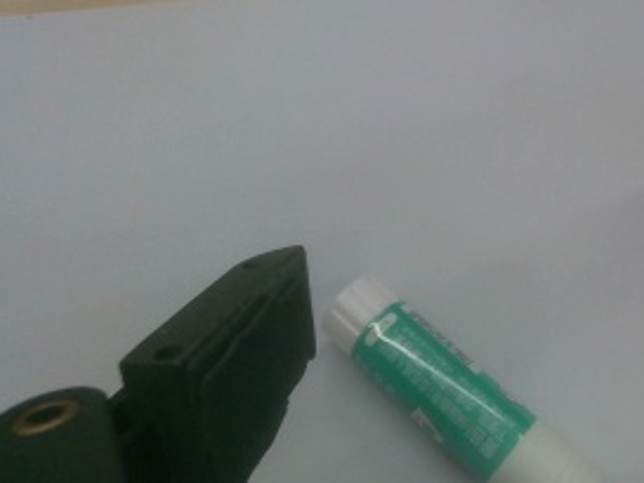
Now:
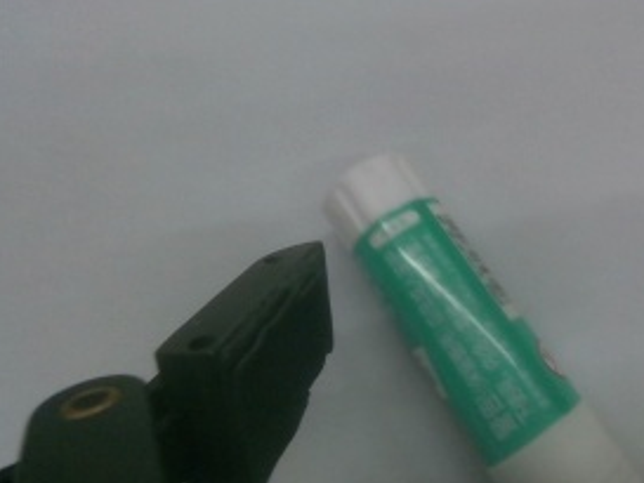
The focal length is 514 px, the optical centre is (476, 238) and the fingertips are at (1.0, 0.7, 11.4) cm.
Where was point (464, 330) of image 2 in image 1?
[446, 388]
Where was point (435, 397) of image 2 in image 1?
[432, 442]
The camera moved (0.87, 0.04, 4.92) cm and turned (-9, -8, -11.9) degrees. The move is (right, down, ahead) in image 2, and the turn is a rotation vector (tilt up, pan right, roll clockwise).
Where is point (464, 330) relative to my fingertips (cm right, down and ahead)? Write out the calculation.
Same point in image 1: (446, 388)
Lens distortion: small
Corrected for the turn = (446, 388) rotated by (9, 8, 11.9) degrees = (496, 302)
Shift in x = 496 - 464 = 32 px
Pixels from centre = 496 - 476 = 20 px
Depth = (focal length · move right - pixels from centre · move ahead) / shift = (514 · 0.87 - 20 · 4.92) / 32 = (447.18 - 98.4) / 32 = 348.78 / 32 = 10.9 cm
Right of the camera = (x - centre x) · depth / focal length = (464 - 476) · 10.9 / 514 = -0.3 cm
Down from the camera = (y - centre y) · depth / focal length = (330 - 238) · 10.9 / 514 = 2.0 cm
Offset = (right, down, depth) - fingertips = (-0.3, 2.0, 10.9) - (1.0, 0.7, 11.4) = (-1.3, 1.3, -0.5) cm
Between the fingers? maybe
